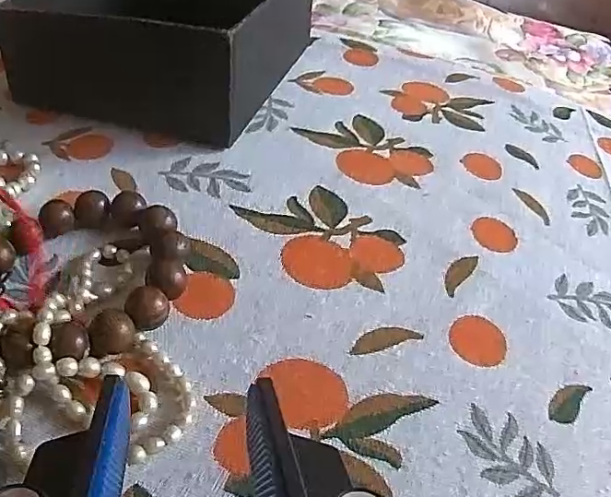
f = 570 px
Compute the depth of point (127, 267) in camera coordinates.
18.8cm
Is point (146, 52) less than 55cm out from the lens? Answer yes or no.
Yes
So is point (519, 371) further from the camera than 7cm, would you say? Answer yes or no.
Yes
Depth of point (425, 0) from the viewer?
128.1cm
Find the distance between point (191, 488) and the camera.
13.7cm
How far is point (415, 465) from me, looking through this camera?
15.0cm
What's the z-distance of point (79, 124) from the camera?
25.5cm
